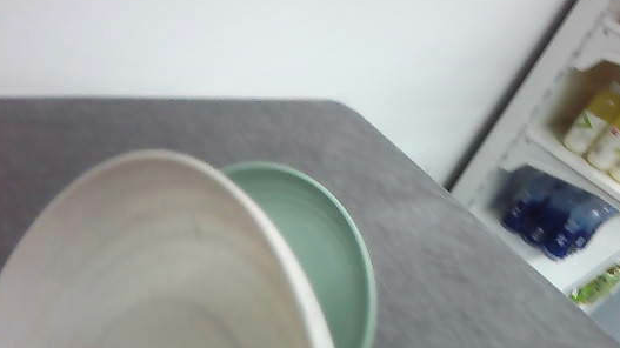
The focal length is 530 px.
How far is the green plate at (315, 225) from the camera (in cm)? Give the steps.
Actual size ≈ 14.7 cm
Edges: (269, 162), (371, 344)
Size in the image = sqrt((371 - 269)^2 + (344 - 162)^2) = 209 px
Depth = focal length * actual size / size in the image = 530 * 14.7 / 209 = 37.3 cm
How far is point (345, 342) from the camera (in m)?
0.346
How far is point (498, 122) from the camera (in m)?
1.498
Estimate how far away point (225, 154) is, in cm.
69.8
